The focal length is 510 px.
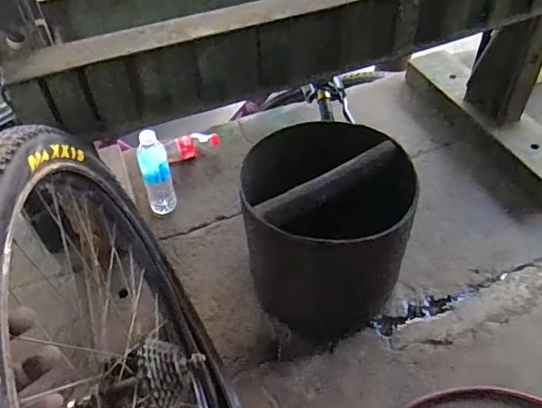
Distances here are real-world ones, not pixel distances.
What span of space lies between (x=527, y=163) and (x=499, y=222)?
0.160 metres

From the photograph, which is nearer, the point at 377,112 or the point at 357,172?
the point at 357,172

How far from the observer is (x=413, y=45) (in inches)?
34.11

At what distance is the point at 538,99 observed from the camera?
4.494 ft

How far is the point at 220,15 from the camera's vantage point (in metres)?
0.732

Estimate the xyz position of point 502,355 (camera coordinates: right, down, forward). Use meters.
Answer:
(0.424, 0.277, 0.932)

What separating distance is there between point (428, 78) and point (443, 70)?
0.153 feet

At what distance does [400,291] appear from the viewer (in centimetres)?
103.0

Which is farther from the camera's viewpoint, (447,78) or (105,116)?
(447,78)

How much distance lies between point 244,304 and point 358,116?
660 mm

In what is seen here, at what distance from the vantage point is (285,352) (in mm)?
961

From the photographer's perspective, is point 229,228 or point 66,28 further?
point 229,228

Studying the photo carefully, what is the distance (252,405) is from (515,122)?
35.42 inches

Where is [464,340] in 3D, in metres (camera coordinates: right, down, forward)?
(0.362, 0.256, 0.951)

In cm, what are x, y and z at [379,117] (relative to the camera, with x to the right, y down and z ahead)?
(30.0, -23.8, 140.5)

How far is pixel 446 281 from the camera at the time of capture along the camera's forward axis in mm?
1043

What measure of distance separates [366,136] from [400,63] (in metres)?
0.819

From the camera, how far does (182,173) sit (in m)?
1.287

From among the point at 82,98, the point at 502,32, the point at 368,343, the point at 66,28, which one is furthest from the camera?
the point at 502,32

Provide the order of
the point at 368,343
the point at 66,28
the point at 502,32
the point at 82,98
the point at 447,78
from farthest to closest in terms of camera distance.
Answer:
the point at 447,78 > the point at 502,32 > the point at 368,343 > the point at 66,28 > the point at 82,98

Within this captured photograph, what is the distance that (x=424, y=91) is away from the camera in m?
1.434

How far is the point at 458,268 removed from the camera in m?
1.063

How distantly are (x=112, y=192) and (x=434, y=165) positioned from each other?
81.3 centimetres
